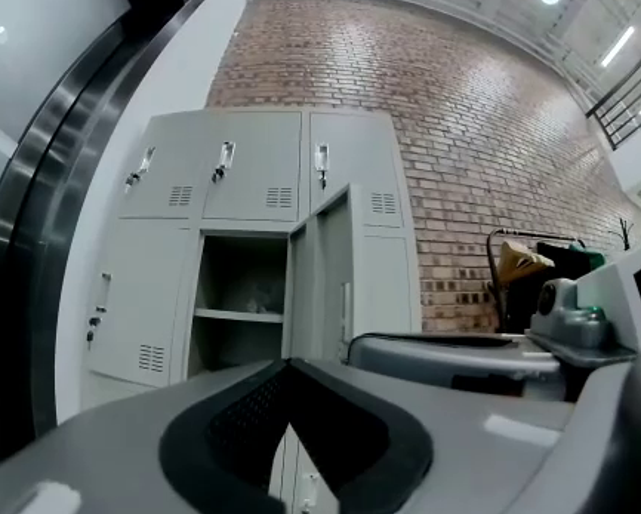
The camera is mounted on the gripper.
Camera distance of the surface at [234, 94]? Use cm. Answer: 121.3 centimetres
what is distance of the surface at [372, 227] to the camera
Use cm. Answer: 59.9 centimetres
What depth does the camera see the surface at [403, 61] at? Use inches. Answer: 61.3 inches
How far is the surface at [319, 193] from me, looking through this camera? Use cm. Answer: 60.7 centimetres
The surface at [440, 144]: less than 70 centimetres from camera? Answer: nope
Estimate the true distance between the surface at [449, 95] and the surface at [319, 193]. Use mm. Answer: 1791 millimetres
